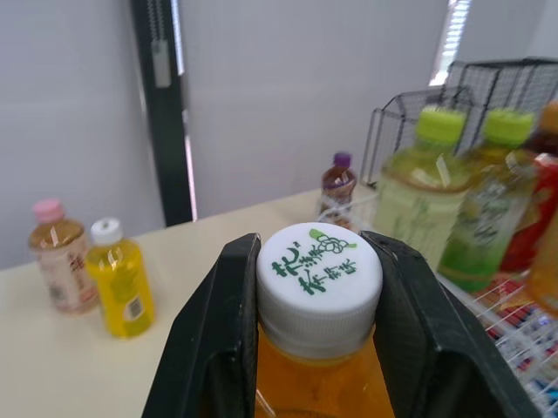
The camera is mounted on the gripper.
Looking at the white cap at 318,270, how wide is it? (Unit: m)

0.028 m

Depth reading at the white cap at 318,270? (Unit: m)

0.081 m

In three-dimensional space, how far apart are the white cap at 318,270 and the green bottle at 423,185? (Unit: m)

0.173 m

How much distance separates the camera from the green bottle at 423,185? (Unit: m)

0.228 m

